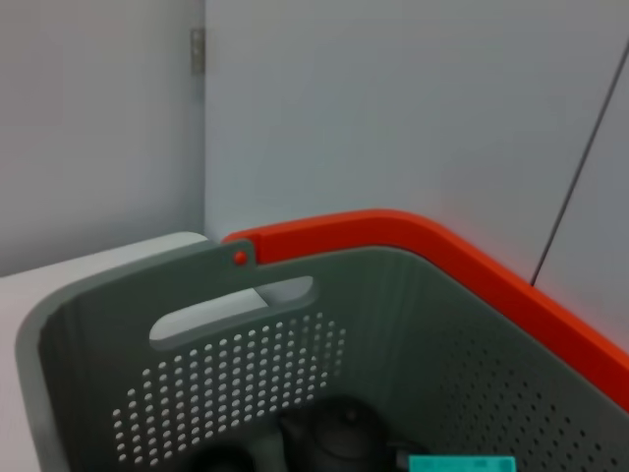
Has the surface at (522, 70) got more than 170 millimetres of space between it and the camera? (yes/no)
yes
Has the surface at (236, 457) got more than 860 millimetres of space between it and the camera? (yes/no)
no
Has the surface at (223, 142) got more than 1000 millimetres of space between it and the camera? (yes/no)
no
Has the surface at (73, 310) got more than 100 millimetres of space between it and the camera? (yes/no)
yes
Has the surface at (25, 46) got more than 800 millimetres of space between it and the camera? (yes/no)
no
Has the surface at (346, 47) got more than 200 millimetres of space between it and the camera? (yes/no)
yes
